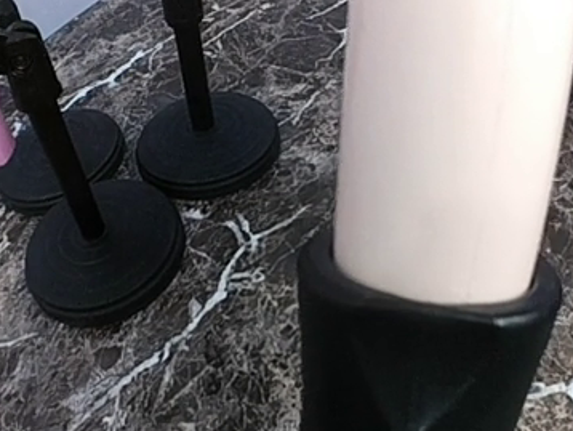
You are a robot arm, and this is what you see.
How far is the spot at column 292, row 47 from where the picture was taken in inches?
20.0 in
What depth does the camera see the spot at column 143, row 0 at in inches?
24.0 in
Relative to the camera, is the spot at column 375, row 135 nearer than the spot at column 167, row 47? Reply YES or NO.
YES
What's the range from the camera to the spot at column 31, row 294 in inches?
12.7 in
I'm trying to tell which is farther from the camera, the spot at column 514, row 322 or the spot at column 5, row 13.
the spot at column 5, row 13
